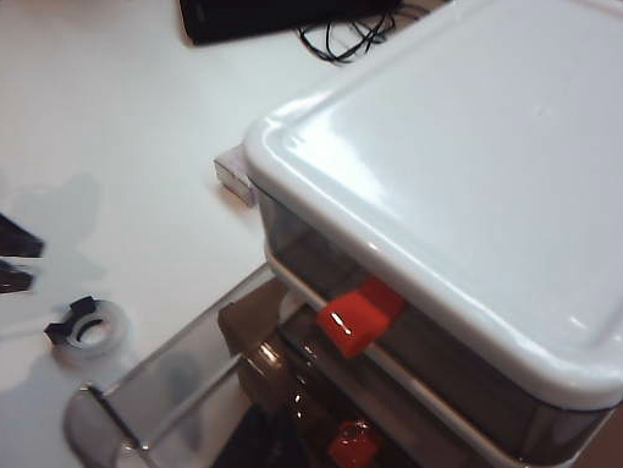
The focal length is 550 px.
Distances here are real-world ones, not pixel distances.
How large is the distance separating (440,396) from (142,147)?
0.464 metres

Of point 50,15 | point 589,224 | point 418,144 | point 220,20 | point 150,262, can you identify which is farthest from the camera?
point 50,15

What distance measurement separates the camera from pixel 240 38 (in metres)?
0.686

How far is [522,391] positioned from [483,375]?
0.046 ft

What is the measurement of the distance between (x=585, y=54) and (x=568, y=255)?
0.096 m

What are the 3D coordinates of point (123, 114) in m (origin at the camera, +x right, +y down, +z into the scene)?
(-0.202, -0.129, 0.600)

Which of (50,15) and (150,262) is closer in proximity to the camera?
(150,262)

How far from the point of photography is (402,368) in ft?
0.590

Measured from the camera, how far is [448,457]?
0.208 meters

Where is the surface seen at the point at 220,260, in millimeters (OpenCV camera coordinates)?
(-75, 22, 462)

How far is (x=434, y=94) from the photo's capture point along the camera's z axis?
189mm

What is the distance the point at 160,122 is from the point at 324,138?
45.0cm

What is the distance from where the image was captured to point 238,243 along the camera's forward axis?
473 mm

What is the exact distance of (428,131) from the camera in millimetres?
178

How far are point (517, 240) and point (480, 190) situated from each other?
0.065 ft

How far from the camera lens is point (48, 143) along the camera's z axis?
576 mm

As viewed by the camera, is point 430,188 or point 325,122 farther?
point 325,122

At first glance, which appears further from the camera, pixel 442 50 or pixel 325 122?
pixel 442 50

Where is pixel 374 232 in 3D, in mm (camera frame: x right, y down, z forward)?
(17, 0, 152)

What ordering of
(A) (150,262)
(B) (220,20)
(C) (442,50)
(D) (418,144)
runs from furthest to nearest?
(B) (220,20) > (A) (150,262) > (C) (442,50) > (D) (418,144)

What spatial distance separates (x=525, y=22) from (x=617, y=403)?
0.496 feet

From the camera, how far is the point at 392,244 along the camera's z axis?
0.149 metres

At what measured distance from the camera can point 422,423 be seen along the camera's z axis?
0.216m
